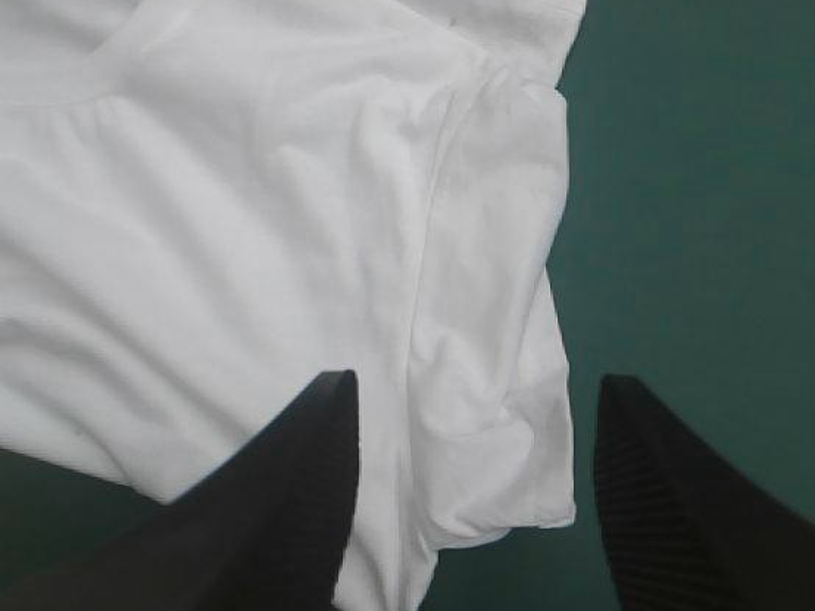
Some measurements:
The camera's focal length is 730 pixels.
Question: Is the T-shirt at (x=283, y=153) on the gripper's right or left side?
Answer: Left.

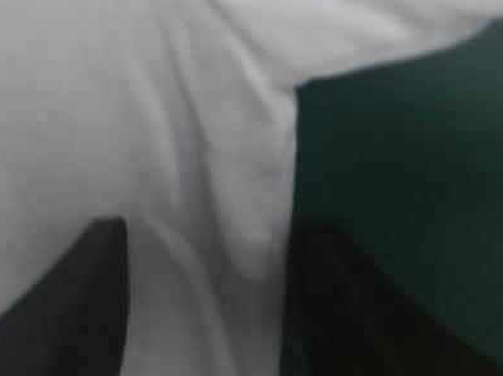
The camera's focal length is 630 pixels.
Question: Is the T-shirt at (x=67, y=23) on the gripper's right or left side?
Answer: Left.

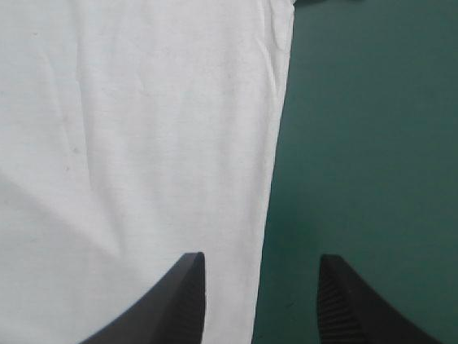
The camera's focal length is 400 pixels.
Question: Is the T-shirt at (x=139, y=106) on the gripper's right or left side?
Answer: Left.

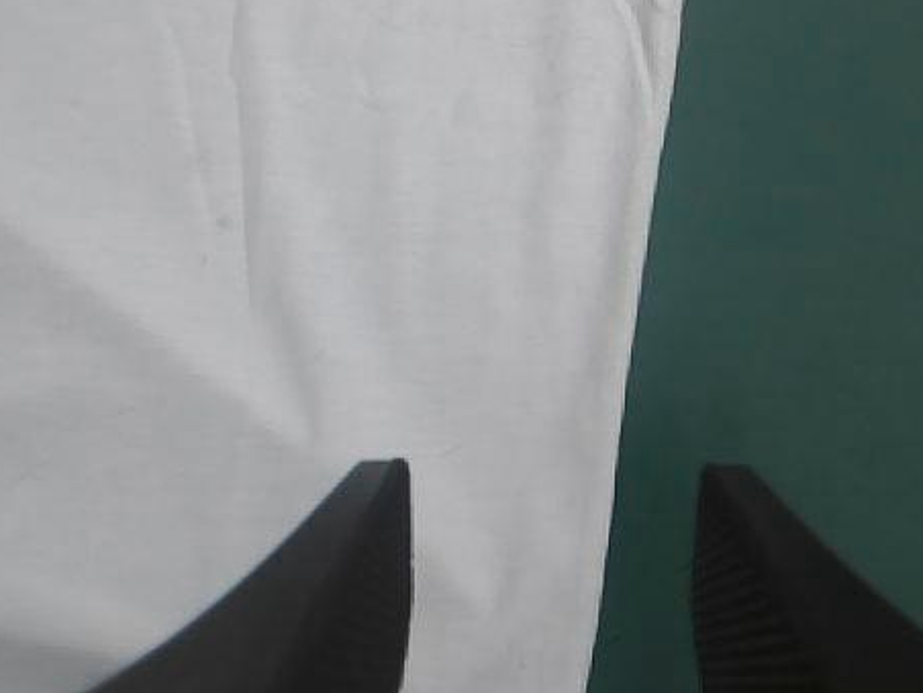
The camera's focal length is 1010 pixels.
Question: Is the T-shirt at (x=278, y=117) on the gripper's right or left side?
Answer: Left.

